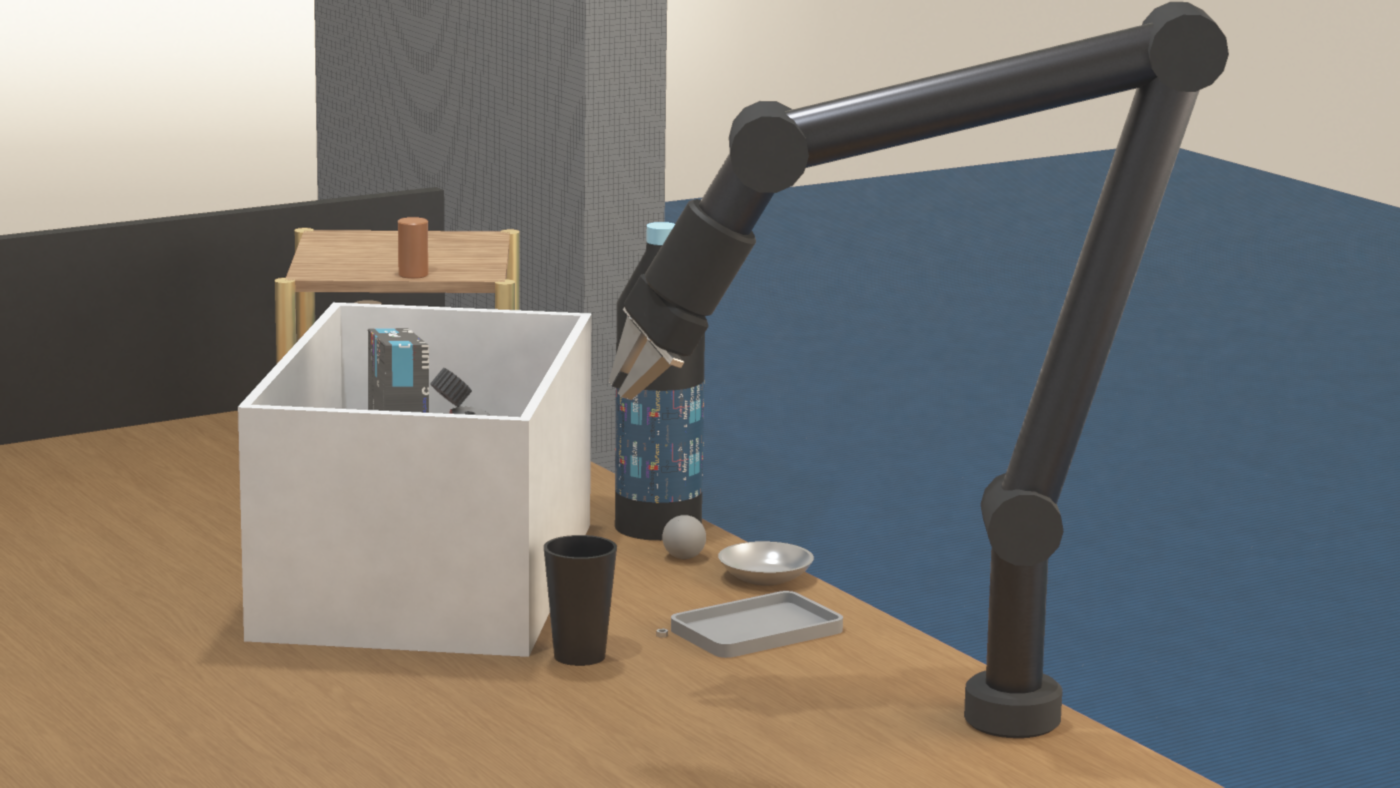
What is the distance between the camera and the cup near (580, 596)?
I'd estimate 2.78 meters.
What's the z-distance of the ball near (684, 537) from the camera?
Depth: 3.06 meters.
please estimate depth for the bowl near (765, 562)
Around 3.06 meters.
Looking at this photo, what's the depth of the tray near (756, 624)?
Around 2.90 meters.
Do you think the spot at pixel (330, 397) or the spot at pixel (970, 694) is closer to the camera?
That's the spot at pixel (970, 694).
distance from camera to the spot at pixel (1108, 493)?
I'd estimate 5.96 meters.
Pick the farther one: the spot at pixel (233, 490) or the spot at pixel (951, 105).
It's the spot at pixel (233, 490).
